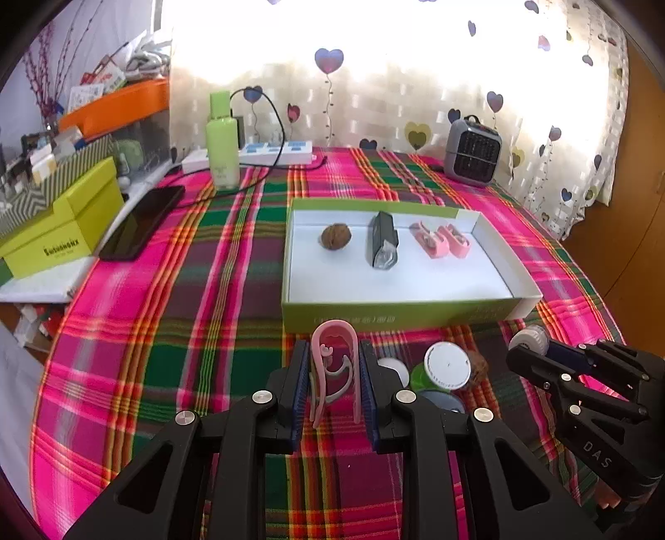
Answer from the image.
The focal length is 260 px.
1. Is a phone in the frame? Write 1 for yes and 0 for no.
1
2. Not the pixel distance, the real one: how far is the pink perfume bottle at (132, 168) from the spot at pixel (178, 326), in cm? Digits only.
Not found.
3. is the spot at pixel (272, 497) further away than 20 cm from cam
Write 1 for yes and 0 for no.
0
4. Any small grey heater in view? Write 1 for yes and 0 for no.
1
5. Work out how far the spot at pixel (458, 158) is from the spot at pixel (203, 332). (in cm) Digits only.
50.1
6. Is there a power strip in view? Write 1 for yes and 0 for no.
1
